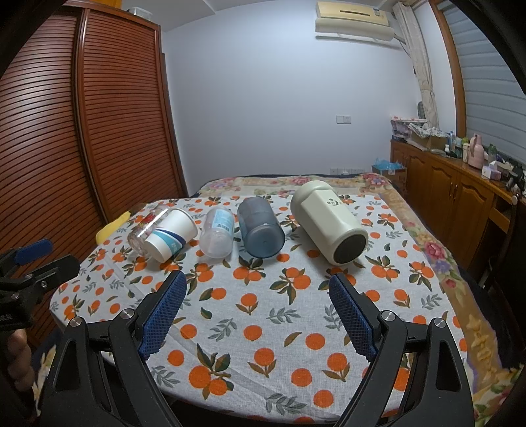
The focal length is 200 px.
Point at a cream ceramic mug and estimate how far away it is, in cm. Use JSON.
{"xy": [328, 219], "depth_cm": 27.1}
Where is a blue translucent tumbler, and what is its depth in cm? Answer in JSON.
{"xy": [259, 230], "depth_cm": 29.0}
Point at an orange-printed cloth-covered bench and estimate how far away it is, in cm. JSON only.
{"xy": [263, 315], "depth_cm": 22.2}
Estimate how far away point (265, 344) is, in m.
0.19
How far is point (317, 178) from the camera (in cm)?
146.8
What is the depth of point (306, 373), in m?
0.15
